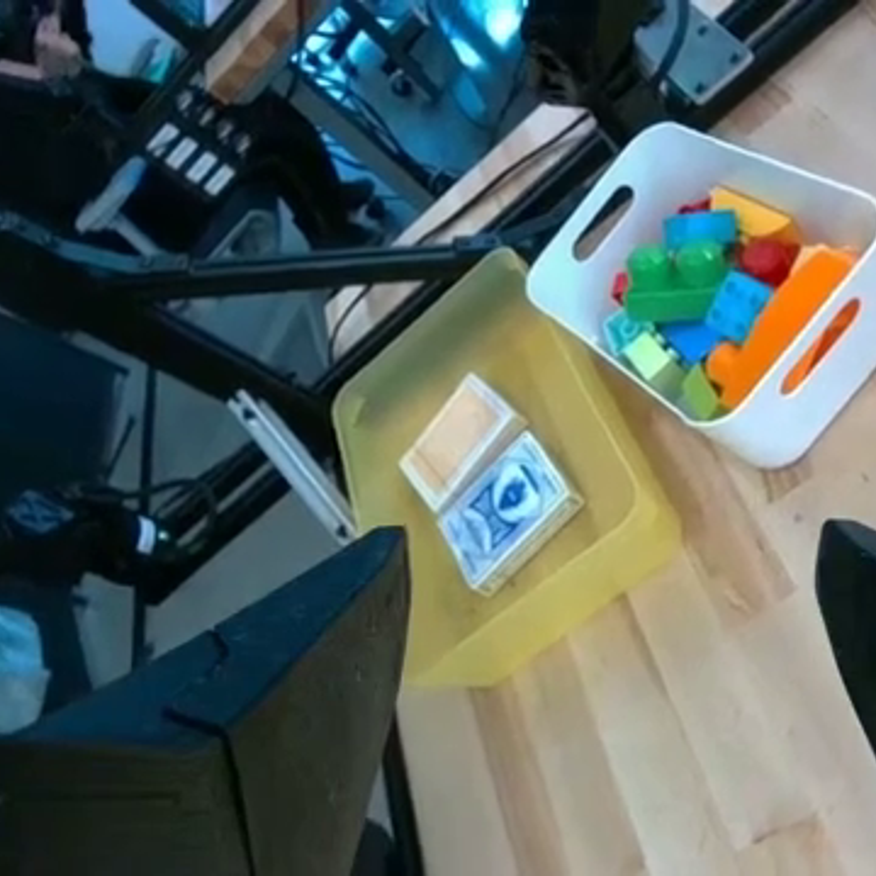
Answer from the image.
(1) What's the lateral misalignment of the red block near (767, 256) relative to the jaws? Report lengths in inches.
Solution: Measured left/right from the fingertips, the red block near (767, 256) sits 4.3 inches right.
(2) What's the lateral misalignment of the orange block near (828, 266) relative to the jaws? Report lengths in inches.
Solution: Measured left/right from the fingertips, the orange block near (828, 266) sits 4.6 inches right.
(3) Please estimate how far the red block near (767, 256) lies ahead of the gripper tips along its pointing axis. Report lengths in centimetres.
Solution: Projected onto the approach axis, the distance from the fingertips to the red block near (767, 256) comes to 36.0 centimetres.
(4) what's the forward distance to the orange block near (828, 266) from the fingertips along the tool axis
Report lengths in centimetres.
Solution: Ignoring sideways offset, the orange block near (828, 266) is ahead of the fingertips along the approach axis by 27.9 centimetres.
